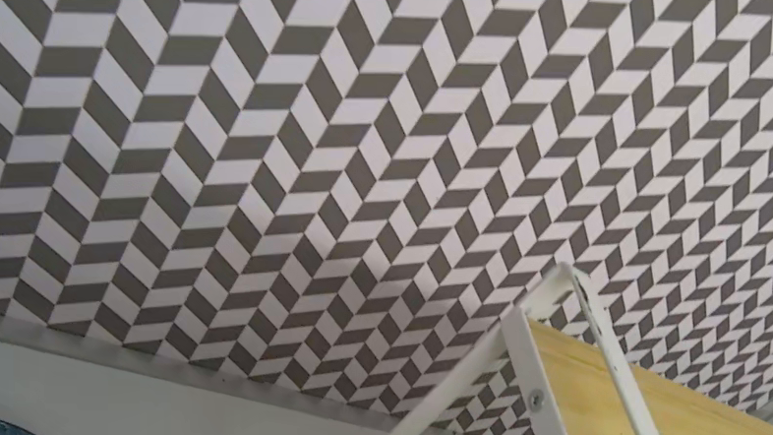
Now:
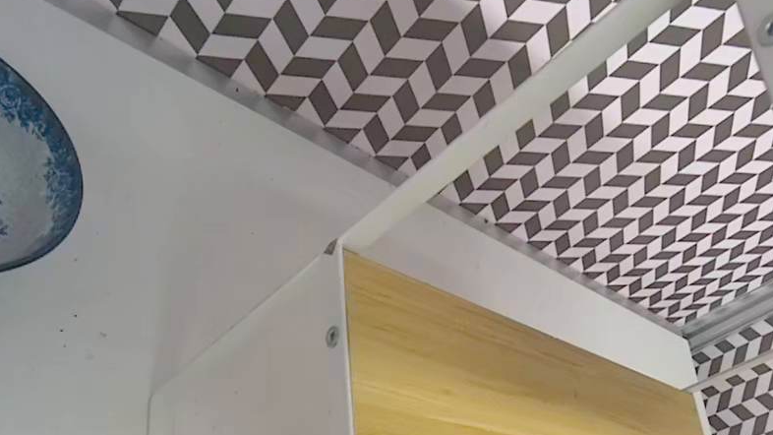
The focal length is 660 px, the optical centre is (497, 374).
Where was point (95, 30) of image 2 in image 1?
[104, 367]
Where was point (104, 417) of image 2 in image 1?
out of view
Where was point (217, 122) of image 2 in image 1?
[207, 414]
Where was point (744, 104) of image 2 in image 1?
[658, 302]
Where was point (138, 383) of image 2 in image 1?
out of view
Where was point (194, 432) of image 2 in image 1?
out of view
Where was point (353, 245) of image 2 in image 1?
out of view
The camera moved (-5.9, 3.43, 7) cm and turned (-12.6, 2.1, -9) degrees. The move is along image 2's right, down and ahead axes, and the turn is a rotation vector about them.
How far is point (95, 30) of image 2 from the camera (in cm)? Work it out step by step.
In image 1: (104, 367)
Lens distortion: small, but non-square pixels can throw off triangulation
Depth by eye: about 38.9 cm
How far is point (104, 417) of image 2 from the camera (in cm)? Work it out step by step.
In image 1: out of view, so can't triangulate
Depth by eye: about 33.2 cm
